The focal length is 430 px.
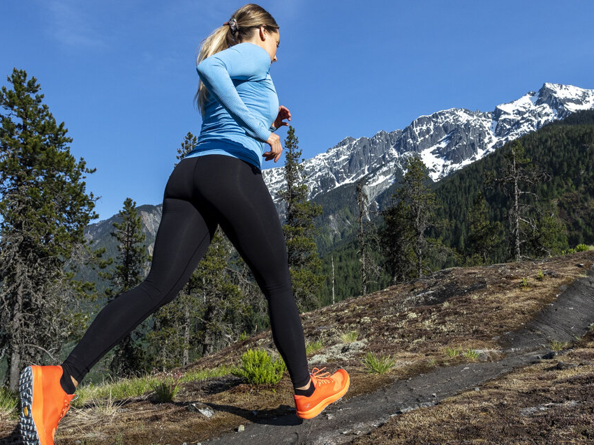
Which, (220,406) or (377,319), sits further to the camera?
(377,319)

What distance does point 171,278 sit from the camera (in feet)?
9.81

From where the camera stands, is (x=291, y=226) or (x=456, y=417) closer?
(x=456, y=417)

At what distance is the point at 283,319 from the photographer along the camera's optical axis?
3.16 meters

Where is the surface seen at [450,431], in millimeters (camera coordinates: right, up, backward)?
(965, -1312, -2509)

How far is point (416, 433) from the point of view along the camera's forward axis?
258 cm

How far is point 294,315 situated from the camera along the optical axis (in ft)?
10.5

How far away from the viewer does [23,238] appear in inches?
719

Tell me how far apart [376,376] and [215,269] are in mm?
23677

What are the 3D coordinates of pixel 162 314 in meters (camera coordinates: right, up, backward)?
(-8.18, -5.92, -27.83)

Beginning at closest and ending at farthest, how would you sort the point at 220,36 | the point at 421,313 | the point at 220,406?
the point at 220,36, the point at 220,406, the point at 421,313

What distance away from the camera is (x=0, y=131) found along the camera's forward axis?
1956 centimetres

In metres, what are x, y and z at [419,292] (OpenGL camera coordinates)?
(4.06, -2.32, -13.58)

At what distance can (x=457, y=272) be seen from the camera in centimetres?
1637

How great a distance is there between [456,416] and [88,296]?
20851 mm

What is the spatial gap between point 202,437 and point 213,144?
7.26ft

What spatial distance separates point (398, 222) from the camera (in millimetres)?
43036

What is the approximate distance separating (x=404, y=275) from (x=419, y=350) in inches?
1628

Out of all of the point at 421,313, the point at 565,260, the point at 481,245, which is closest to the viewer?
the point at 421,313

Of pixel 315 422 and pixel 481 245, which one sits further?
pixel 481 245

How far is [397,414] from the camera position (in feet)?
10.7

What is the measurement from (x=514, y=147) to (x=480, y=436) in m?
36.9

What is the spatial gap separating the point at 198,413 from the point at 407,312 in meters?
8.07
